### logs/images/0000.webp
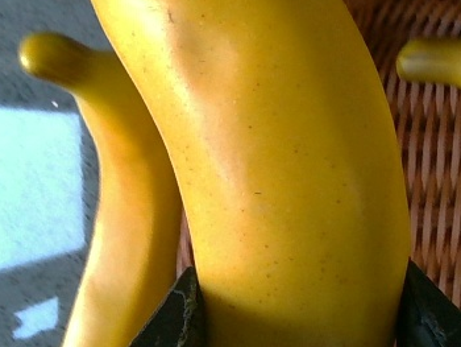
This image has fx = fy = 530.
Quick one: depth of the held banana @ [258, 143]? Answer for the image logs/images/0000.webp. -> 8.2 centimeters.
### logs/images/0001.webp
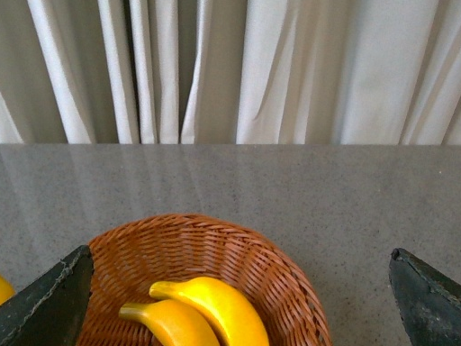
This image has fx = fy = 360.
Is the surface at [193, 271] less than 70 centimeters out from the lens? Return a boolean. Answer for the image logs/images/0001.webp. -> True
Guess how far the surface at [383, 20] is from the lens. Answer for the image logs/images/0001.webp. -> 52.1 centimeters.
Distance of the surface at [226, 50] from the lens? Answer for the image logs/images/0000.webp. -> 8.1 centimeters.
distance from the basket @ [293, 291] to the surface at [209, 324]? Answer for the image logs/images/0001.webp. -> 7.6 centimeters.
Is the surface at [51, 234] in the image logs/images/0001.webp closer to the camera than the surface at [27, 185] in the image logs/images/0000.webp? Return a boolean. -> False
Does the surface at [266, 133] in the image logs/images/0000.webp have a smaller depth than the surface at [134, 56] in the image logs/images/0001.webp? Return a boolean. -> True
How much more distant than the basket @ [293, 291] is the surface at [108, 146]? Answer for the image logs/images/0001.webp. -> 33.3 centimeters.
